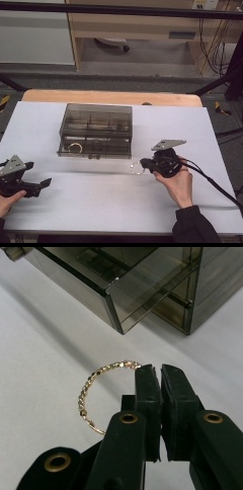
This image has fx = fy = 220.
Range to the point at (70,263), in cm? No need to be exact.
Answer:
Roughly 27 centimetres.
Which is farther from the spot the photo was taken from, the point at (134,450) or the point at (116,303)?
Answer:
The point at (116,303).
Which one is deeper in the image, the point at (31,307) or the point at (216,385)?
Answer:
The point at (31,307).
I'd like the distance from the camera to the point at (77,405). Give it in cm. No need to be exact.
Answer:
Roughly 18 centimetres.
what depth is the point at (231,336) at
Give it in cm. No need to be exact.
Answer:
Roughly 19 centimetres.
